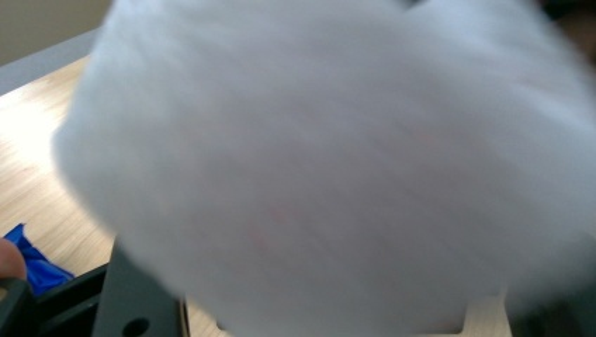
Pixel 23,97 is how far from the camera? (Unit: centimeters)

36.3 cm

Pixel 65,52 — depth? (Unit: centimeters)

136.0 cm

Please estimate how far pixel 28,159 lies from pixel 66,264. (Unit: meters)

0.143 m

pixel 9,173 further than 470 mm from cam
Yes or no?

no

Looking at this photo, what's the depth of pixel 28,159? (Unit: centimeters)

28.3 cm

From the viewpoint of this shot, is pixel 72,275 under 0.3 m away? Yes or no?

yes

